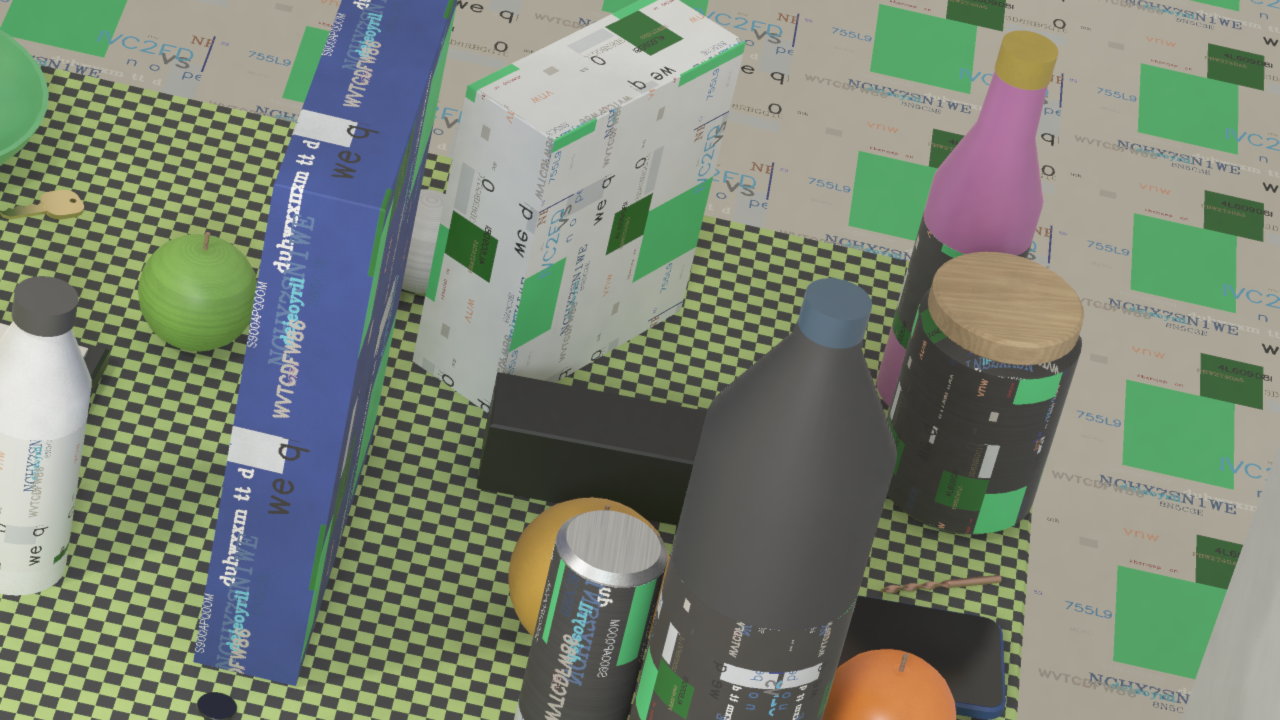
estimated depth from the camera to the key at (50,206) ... 2.4 m
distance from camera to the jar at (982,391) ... 2.2 m
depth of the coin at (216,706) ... 2.1 m
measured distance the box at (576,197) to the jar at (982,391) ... 0.2 m
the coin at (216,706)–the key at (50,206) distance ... 0.4 m
